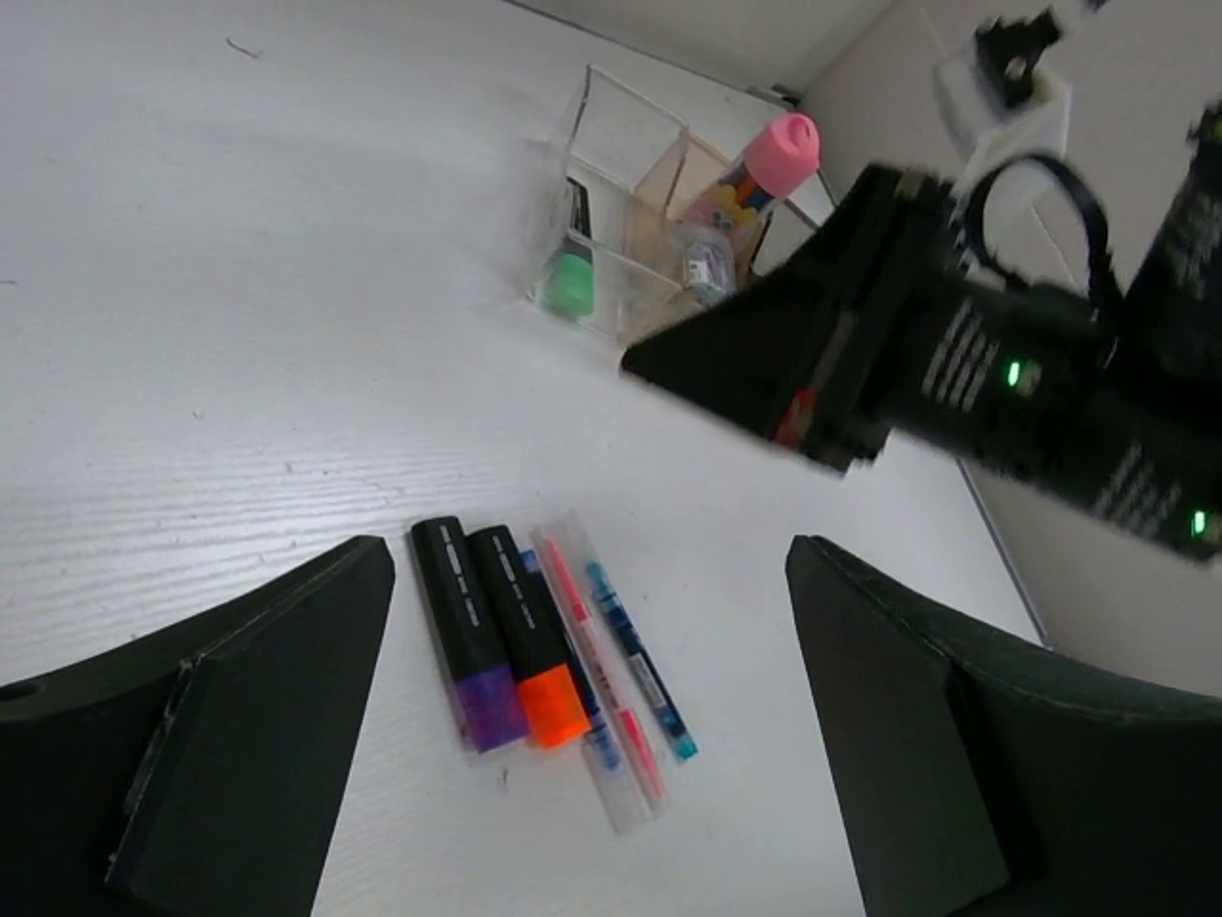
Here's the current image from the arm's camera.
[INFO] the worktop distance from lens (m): 0.333
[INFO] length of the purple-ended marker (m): 0.101
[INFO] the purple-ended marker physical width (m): 0.023
